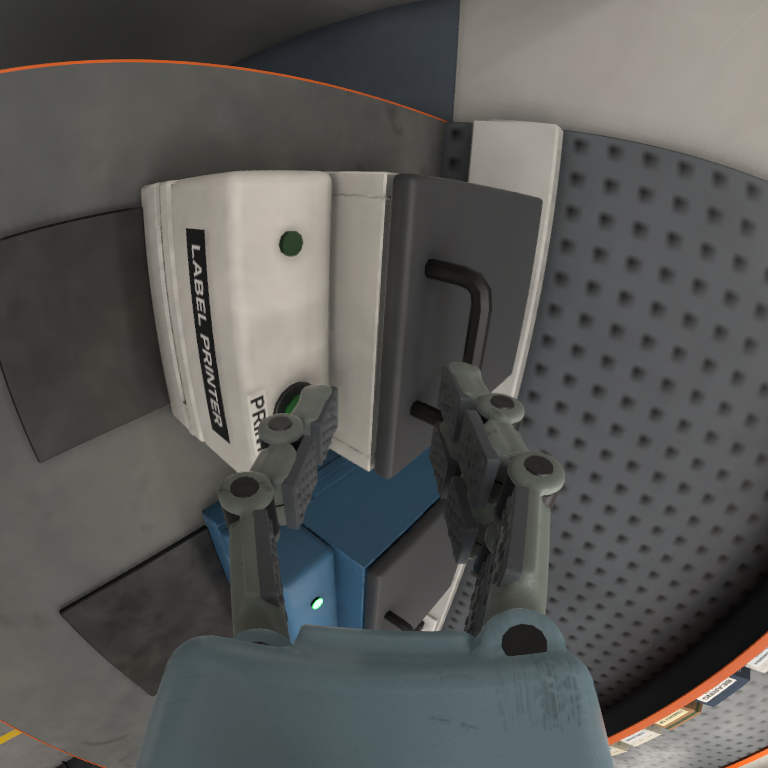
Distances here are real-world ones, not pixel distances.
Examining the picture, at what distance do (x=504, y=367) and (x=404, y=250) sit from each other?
203mm

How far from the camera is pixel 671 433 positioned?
0.367m

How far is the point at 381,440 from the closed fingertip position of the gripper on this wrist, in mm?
78

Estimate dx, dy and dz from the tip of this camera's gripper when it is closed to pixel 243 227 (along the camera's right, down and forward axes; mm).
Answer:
(-59, -78, 1)

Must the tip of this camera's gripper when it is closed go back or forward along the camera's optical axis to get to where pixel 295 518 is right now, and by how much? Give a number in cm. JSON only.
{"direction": "back", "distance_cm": 4.0}

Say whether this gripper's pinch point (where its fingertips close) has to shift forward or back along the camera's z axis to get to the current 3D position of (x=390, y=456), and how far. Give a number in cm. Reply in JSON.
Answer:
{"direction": "forward", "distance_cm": 7.8}

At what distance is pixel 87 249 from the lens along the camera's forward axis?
0.584 feet

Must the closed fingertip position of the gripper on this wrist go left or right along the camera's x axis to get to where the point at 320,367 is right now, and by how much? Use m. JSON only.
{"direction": "left", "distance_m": 0.036}

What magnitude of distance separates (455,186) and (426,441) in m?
0.157

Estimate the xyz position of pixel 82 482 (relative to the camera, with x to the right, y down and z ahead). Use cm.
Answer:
(-22.0, 7.2, 22.2)

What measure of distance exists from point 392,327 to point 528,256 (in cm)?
17.8

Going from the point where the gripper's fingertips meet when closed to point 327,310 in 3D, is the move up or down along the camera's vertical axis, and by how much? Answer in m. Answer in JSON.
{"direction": "up", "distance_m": 0.053}

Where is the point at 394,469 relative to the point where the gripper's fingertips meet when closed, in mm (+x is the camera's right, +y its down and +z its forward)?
(5, 37, 86)

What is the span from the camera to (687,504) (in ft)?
1.218

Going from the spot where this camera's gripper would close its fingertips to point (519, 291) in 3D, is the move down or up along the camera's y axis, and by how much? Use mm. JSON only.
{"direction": "up", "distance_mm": 90}

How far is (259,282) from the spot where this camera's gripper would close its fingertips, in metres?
0.083

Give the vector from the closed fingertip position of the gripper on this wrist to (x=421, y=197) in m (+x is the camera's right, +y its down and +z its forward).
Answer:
(0.016, -0.096, 0.015)

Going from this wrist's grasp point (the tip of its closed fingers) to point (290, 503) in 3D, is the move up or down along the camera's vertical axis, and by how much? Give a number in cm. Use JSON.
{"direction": "down", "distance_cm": 1.9}

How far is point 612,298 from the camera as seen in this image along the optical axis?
0.368 meters

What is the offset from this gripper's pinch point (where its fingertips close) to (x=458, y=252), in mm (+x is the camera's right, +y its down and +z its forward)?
(39, -85, 58)
